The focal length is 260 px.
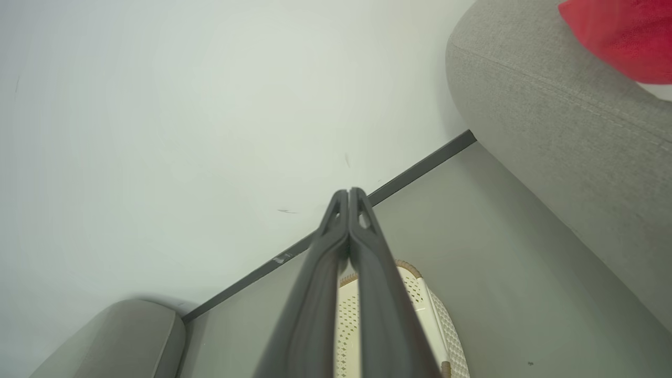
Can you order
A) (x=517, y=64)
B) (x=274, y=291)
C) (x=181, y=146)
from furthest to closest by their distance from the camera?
(x=274, y=291) → (x=181, y=146) → (x=517, y=64)

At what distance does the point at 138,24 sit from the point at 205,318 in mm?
1118

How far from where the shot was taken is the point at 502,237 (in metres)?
0.499

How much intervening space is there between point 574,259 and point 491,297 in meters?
0.143

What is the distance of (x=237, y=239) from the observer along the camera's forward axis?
884 millimetres

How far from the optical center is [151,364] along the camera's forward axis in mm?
846

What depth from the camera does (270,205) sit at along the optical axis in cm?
78.8

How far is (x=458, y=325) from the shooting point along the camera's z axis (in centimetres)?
45.9

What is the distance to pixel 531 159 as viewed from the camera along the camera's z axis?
31.0 cm

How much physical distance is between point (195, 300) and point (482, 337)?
1.148m

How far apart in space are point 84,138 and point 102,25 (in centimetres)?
29.8

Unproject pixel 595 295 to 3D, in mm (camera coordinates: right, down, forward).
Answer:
(378, 158, 361)

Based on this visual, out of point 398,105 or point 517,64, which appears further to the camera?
point 398,105

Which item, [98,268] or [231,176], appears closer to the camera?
[231,176]

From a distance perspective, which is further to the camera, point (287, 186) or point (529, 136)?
point (287, 186)

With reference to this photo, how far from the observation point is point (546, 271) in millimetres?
419

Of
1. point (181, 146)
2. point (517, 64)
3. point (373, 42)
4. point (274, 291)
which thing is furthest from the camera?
point (274, 291)

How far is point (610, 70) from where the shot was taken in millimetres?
182

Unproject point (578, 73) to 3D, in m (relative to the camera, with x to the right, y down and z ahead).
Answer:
(0.200, -0.095, 0.205)

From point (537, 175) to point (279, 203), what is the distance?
63.7 cm

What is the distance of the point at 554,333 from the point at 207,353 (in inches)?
42.27

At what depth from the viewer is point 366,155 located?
69.3 centimetres

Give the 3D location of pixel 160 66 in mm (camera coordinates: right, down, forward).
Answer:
(-363, -249, 519)
